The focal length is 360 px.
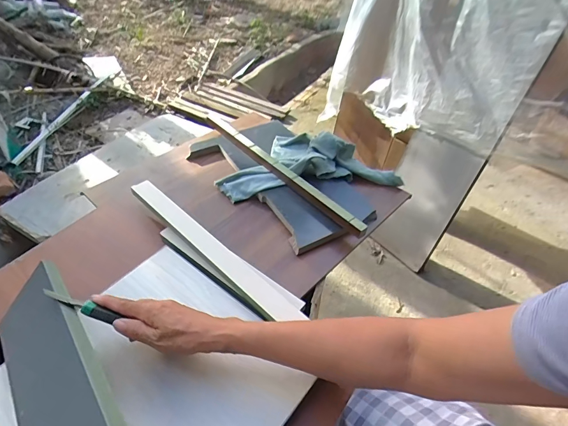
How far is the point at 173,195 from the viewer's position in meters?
0.652

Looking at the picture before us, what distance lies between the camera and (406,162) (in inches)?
51.91

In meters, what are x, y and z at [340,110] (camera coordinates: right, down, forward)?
(0.282, -0.517, 1.823)

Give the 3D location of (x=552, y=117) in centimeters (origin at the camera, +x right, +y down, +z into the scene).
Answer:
(75.9, -27.0, 102.6)

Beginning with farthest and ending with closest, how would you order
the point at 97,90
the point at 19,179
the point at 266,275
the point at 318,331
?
the point at 97,90 → the point at 19,179 → the point at 266,275 → the point at 318,331

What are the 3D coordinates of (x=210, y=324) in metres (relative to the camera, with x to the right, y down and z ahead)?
(-0.083, 0.125, 0.409)

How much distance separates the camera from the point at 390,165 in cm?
161.5

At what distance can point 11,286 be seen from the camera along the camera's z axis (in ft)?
1.796

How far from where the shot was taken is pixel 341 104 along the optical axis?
1810 mm

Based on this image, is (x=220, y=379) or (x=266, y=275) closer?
(x=220, y=379)

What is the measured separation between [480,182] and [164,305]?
1877 mm

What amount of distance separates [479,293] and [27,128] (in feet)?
8.111

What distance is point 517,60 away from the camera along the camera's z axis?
1.117 meters

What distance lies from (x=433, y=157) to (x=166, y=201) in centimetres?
97.0

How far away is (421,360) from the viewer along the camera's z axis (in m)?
0.337

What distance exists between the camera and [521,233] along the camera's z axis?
1.657m

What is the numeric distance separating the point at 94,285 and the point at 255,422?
321 millimetres

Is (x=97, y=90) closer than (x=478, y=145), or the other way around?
(x=478, y=145)

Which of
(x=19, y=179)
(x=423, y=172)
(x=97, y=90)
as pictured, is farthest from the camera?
(x=97, y=90)

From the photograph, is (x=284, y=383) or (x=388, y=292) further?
(x=388, y=292)

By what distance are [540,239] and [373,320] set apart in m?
1.638

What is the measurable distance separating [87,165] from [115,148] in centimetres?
18.3

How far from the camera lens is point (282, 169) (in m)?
0.715
